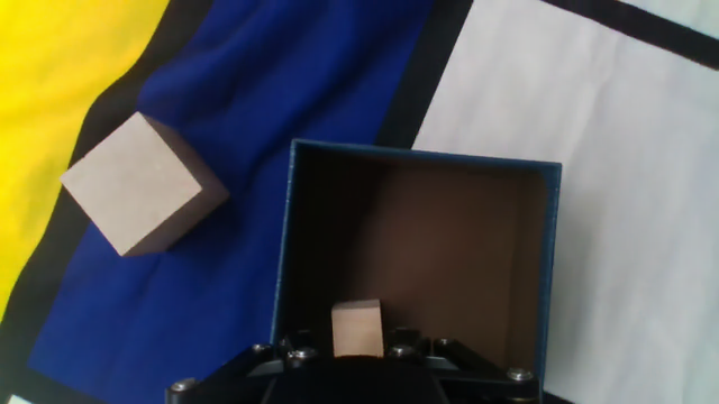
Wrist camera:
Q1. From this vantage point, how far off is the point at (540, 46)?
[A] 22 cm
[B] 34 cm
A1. [B]

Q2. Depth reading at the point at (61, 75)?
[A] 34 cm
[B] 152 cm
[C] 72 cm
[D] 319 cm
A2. [A]

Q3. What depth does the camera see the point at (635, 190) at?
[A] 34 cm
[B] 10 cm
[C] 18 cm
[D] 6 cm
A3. [A]

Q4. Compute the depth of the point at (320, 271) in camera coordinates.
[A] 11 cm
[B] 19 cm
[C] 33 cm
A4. [C]

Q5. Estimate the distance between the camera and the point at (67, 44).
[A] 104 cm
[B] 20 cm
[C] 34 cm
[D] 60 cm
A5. [C]

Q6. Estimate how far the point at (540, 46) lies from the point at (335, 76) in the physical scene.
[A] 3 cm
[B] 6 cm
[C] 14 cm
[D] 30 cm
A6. [C]

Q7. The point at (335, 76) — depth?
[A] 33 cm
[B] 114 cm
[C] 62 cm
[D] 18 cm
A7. [A]

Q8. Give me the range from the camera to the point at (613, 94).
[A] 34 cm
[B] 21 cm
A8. [A]

